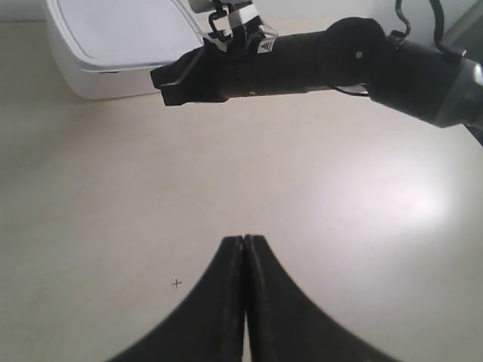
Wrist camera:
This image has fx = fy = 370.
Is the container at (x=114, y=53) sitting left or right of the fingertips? Left.
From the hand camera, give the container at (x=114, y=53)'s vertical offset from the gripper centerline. 4.1 centimetres up.
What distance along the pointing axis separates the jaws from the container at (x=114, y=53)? 35.0 centimetres.
